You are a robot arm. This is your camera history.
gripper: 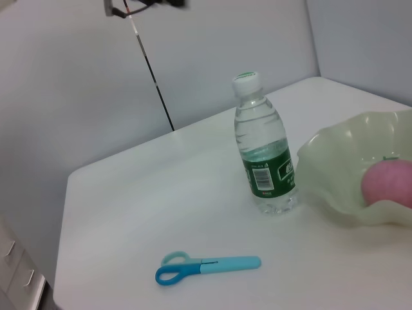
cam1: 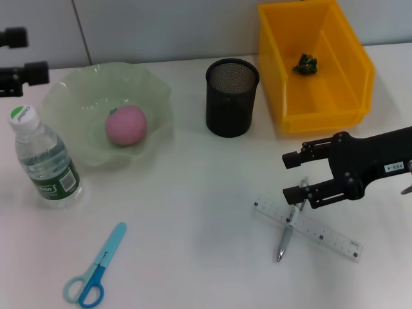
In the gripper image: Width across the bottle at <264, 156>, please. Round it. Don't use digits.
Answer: two inches
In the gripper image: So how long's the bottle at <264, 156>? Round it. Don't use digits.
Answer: seven inches
